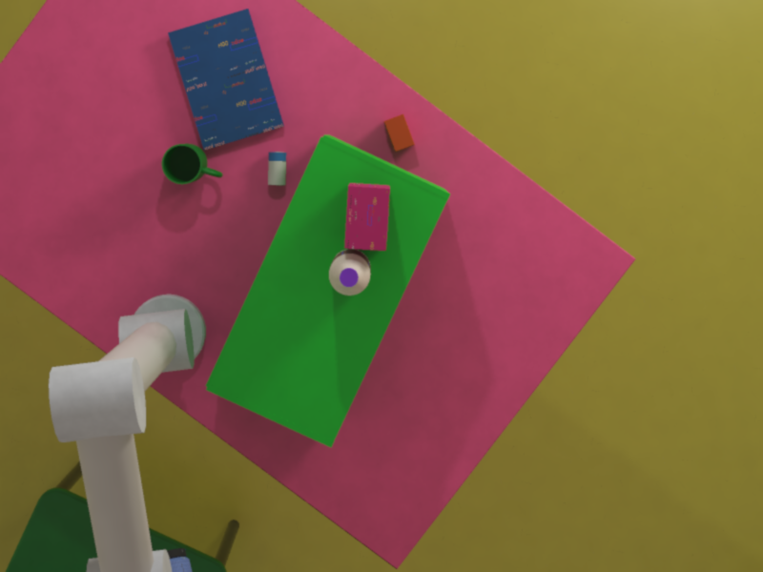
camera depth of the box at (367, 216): 2.90 meters
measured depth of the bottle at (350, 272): 2.88 meters
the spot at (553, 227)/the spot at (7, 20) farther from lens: the spot at (7, 20)
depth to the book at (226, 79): 3.33 meters
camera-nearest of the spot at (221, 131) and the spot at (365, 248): the spot at (365, 248)
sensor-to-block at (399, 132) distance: 3.32 meters
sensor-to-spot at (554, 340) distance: 3.40 meters
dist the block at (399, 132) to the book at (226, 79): 0.33 meters
